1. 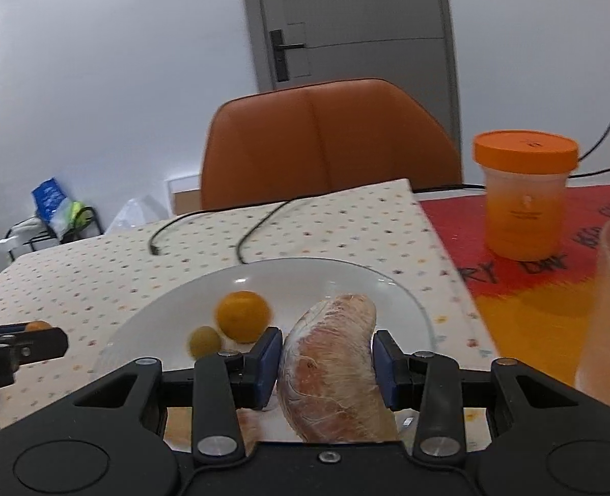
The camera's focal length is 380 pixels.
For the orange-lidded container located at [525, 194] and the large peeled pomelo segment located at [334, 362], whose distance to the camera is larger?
the orange-lidded container
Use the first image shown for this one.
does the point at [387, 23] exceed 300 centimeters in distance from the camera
no
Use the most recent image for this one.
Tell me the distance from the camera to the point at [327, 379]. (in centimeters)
11.0 centimeters
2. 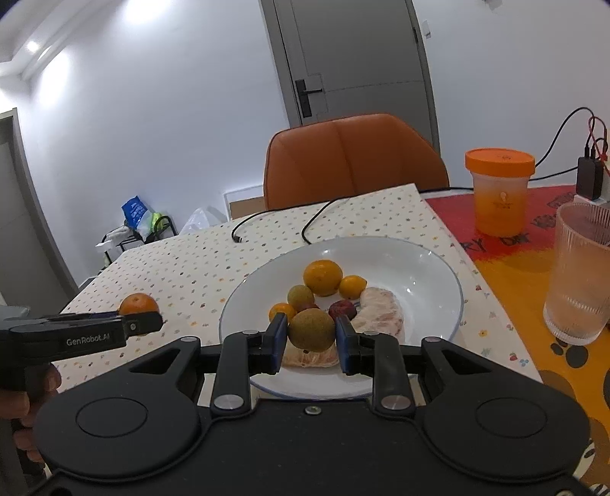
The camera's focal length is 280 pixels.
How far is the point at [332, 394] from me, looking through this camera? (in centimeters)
15.7 centimeters
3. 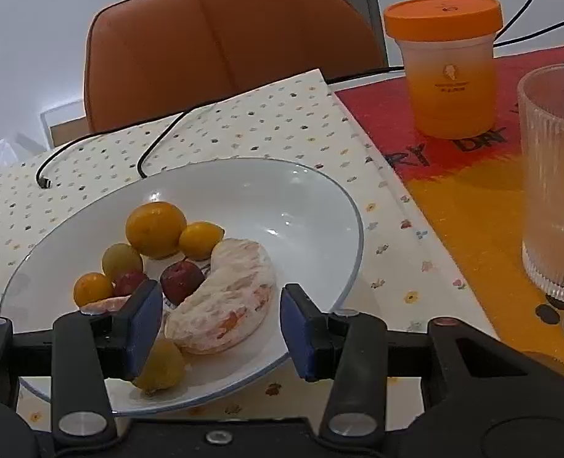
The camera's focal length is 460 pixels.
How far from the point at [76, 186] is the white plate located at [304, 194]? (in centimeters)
27.4 centimeters
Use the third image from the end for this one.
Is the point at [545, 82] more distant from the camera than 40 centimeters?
yes
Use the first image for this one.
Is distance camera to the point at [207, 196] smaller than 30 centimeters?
no
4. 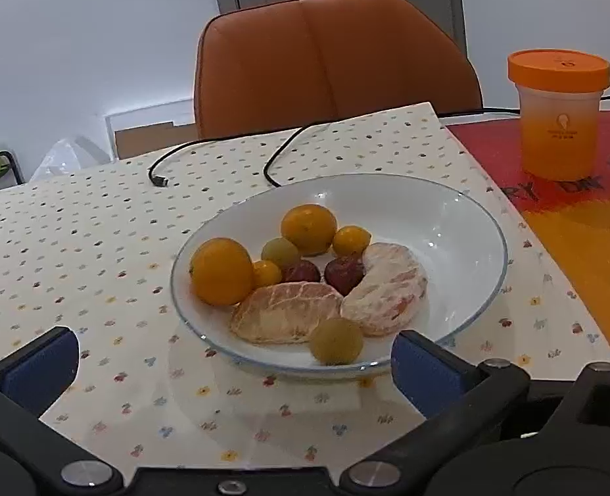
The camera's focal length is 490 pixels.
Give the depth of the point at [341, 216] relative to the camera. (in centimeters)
37.2 centimeters
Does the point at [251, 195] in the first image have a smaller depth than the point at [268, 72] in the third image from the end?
yes
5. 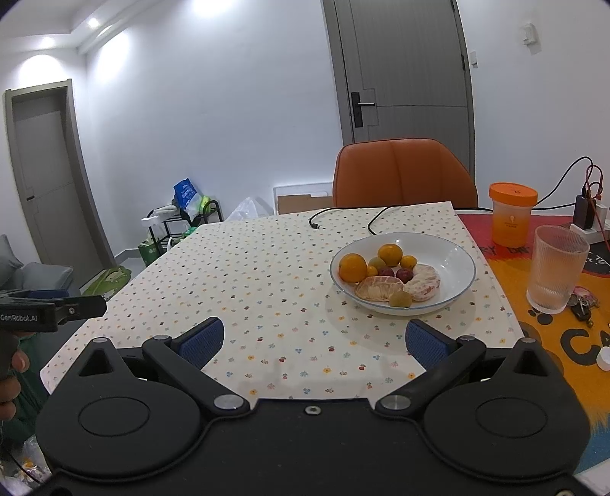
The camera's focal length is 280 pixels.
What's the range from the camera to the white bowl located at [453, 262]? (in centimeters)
39.0 centimeters
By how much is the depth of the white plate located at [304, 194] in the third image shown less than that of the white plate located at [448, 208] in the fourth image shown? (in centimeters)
5.6 centimeters
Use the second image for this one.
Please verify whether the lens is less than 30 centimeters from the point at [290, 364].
yes
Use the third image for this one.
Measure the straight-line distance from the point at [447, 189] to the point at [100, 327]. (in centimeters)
27.3 centimeters
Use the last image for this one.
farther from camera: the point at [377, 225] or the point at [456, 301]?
the point at [377, 225]
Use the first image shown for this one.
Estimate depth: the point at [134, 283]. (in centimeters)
38.9 centimeters
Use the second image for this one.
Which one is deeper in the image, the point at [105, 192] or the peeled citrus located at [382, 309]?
the point at [105, 192]
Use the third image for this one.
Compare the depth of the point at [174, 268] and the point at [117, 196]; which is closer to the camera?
the point at [174, 268]
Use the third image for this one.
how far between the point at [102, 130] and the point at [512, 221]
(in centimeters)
50.2 centimeters
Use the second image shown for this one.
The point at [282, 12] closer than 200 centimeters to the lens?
yes
